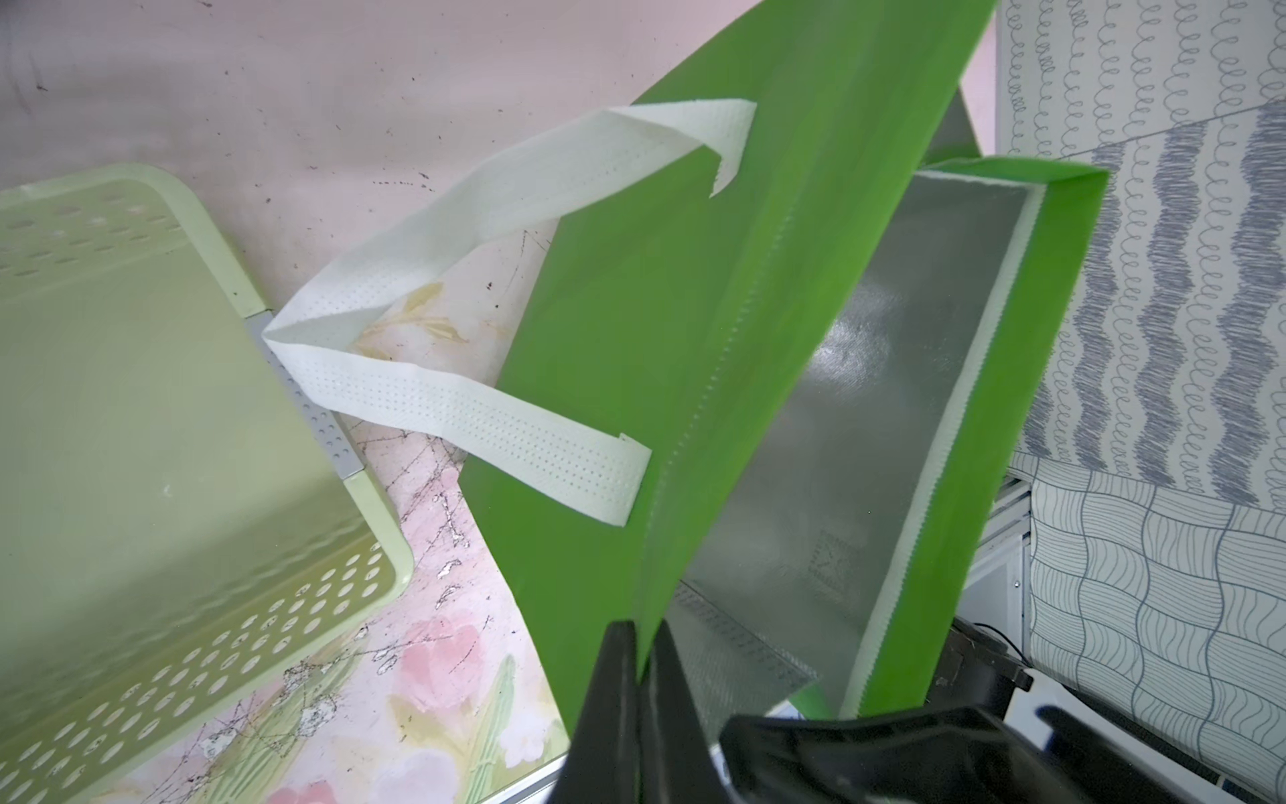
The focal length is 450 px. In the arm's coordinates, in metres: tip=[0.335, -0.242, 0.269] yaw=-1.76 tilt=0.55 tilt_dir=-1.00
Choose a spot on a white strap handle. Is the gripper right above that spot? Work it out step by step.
White strap handle: at (341, 380)
Spot straight below the gripper: (578, 561)
Offset right in the picture ≈ -0.064 m
Offset up in the picture ≈ 0.050 m
Picture right, in the arm's axes = (cos(yaw), sin(yaw)) = (cos(-1.76), sin(-1.76)) = (-0.188, -0.982)
Picture up, in the arm's axes = (-sin(yaw), cos(yaw)) = (0.982, -0.188)
Move = offset right × picture right + offset up × picture up = -0.064 × (-0.188, -0.982) + 0.050 × (0.982, -0.188) = (0.061, 0.053) m
Target = tip + move = (0.335, -0.242) + (0.061, 0.053) = (0.396, -0.189) m
Length of the move = √(0.061² + 0.053²) = 0.081 m
Lined up (within 0.02 m)? 0.081 ≥ 0.02, so no
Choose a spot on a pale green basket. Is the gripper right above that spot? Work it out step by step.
Pale green basket: at (203, 543)
Spot straight below the gripper: (578, 561)
Offset right in the picture ≈ -0.168 m
Offset up in the picture ≈ -0.047 m, ignoring height (the point only appears above the landing spot because of the viewpoint)
Picture right, in the arm's axes = (cos(yaw), sin(yaw)) = (cos(-1.76), sin(-1.76)) = (-0.188, -0.982)
Picture up, in the arm's axes = (-sin(yaw), cos(yaw)) = (0.982, -0.188)
Move = offset right × picture right + offset up × picture up = -0.168 × (-0.188, -0.982) + (-0.047) × (0.982, -0.188) = (-0.015, 0.174) m
Target = tip + move = (0.335, -0.242) + (-0.015, 0.174) = (0.320, -0.068) m
Length of the move = √((-0.015)² + 0.174²) = 0.175 m
Lined up (within 0.02 m)? 0.175 ≥ 0.02, so no
